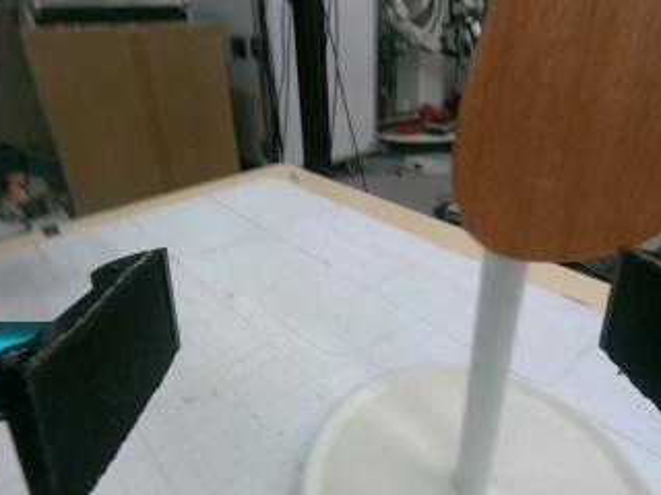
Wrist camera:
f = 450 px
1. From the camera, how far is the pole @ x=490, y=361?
210 millimeters from the camera.
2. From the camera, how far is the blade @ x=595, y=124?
142 millimeters from the camera.
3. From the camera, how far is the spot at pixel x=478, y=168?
148 millimeters from the camera.
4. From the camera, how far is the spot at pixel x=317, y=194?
738 millimeters from the camera.
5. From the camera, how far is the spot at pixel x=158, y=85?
1893 millimeters from the camera.
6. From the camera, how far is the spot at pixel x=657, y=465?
266 millimeters from the camera.
